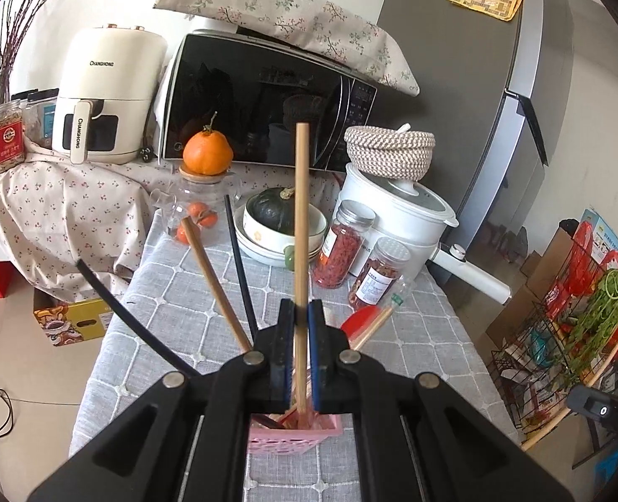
[request] What's the camera depth reading for point (312, 103)?
A: 47.5 cm
B: 33.4 cm
[reply] A
[request] i need the depth for point (447, 65)
A: 49.2 cm
B: 207.2 cm
C: 425.0 cm
D: 101.0 cm
[reply] A
[request] In terms of distance to the camera, which is greater: point (458, 103) or point (366, 331)?
A: point (458, 103)
B: point (366, 331)
[reply] A
